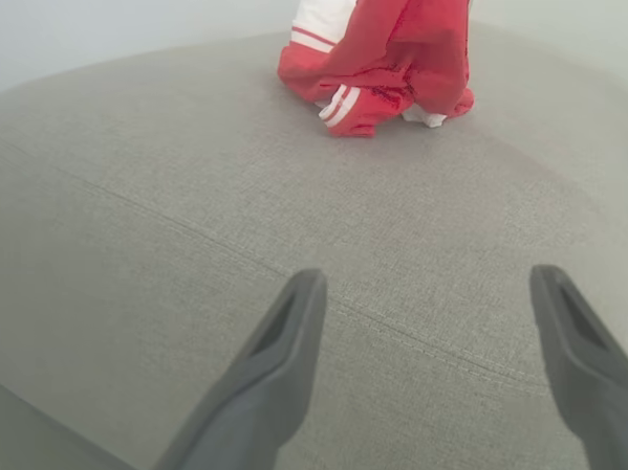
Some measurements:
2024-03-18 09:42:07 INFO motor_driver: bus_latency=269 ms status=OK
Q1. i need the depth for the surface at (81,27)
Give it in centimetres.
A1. Roughly 66 centimeters from the viewpoint.

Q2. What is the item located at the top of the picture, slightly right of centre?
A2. A crumpled piece of clothing

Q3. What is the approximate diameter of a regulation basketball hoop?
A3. About 46 cm (18 inches)

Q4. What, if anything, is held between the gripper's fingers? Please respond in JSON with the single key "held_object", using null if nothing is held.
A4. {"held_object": null}

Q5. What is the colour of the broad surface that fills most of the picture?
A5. Grey

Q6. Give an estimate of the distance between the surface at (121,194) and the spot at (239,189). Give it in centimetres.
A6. Close to 8 centimeters.

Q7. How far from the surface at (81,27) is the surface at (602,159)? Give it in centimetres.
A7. Just about 61 centimeters.

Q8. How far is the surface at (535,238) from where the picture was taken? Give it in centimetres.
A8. 34 centimeters from the camera.

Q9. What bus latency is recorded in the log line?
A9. The recorded bus latency is 269 ms.

